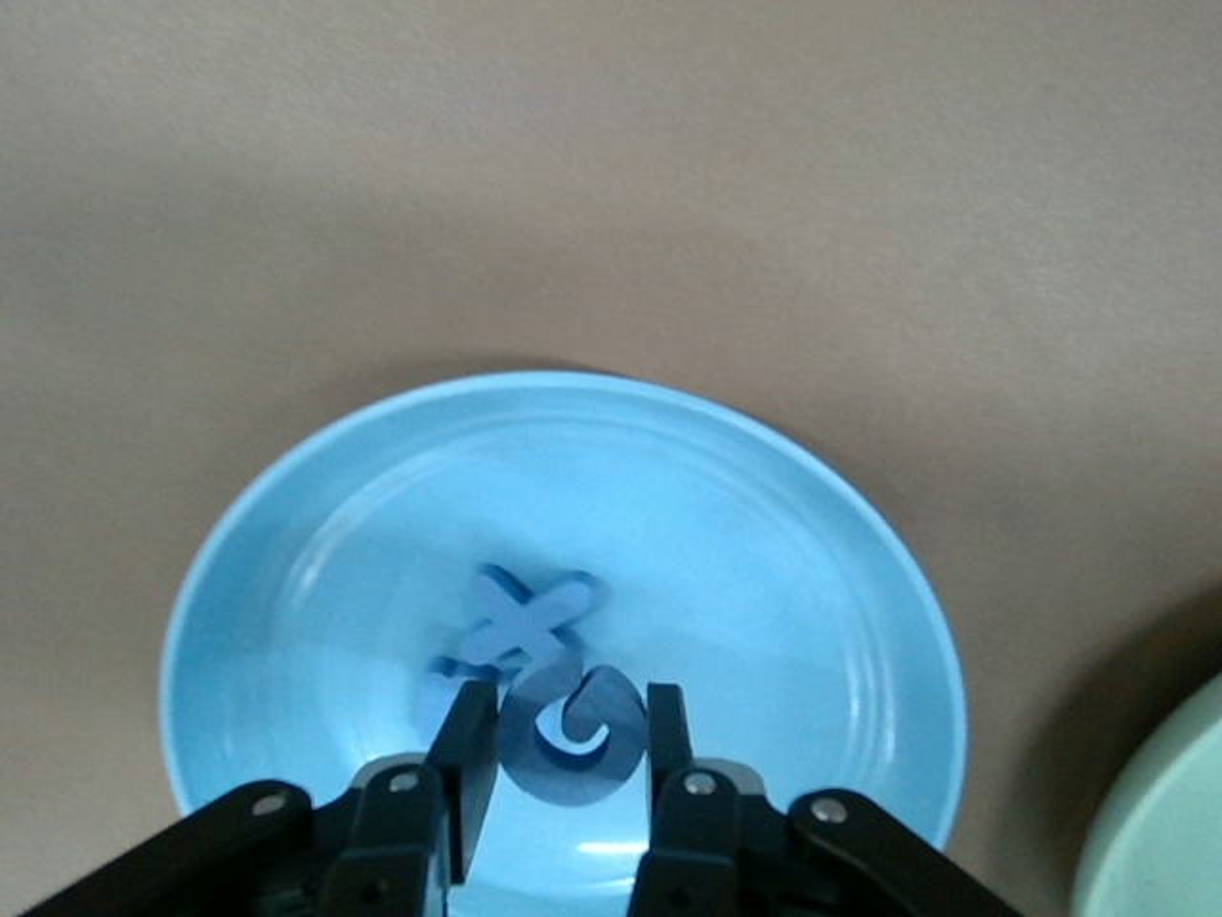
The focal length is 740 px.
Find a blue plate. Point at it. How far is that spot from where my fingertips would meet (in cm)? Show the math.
Where the fingertips would meet: pixel (570, 746), depth: about 16.4 cm
Blue plate: pixel (739, 577), depth: about 18.8 cm
Forward = object depth - fingertip depth = 18.8 - 16.4 = 2.4 cm
Right of the fingertips: about 4.2 cm
Down from the fingertips: about -3.4 cm
Straight-line distance = sqrt(forward^2 + right^2 + down^2) = sqrt(2.4^2 + 4.2^2 + (-3.4)^2) = 5.9 cm
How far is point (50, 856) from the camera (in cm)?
22.8
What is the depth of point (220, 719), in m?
0.189
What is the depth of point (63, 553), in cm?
19.9
